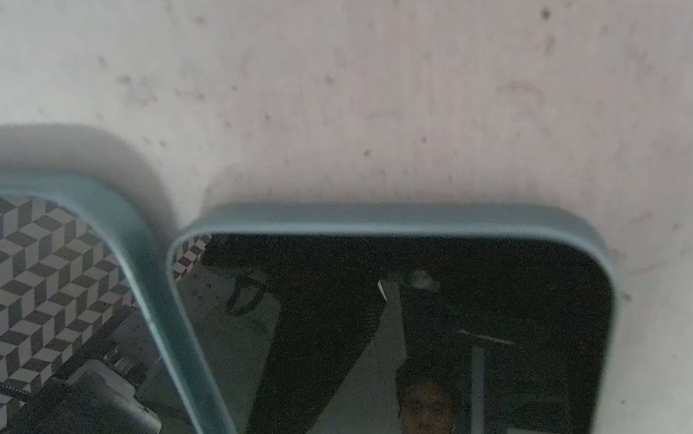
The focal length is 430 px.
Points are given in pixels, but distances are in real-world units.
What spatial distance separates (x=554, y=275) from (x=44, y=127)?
0.274 ft

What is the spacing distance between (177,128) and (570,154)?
5.9cm

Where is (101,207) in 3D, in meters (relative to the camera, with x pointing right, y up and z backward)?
(-0.039, 0.001, -0.076)

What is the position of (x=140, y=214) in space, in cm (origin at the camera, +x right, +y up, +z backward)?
(-3.5, 0.0, -8.0)

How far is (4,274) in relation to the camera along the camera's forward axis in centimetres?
9.0

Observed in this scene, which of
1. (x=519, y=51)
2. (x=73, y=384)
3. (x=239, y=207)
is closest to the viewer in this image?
(x=519, y=51)

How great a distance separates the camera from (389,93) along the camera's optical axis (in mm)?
60

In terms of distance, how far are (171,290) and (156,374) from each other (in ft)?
0.08

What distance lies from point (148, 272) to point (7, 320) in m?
0.04

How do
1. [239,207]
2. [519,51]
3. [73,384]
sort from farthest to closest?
[73,384]
[239,207]
[519,51]

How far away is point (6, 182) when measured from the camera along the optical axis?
79mm

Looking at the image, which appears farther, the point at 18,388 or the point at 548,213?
the point at 18,388

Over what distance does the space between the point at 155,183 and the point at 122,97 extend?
1.3 centimetres

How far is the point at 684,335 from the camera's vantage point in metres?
0.07

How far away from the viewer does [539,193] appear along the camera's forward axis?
6.1 cm

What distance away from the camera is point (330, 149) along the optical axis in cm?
6.6

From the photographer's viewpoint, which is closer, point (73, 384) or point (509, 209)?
point (509, 209)

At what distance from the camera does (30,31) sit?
69 mm

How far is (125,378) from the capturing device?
0.322 ft

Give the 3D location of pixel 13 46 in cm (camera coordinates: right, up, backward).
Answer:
(-4.8, 2.3, -7.1)

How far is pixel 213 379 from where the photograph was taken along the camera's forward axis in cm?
8.9

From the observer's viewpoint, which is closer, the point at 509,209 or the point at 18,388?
the point at 509,209

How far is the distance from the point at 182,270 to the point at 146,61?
0.104 feet
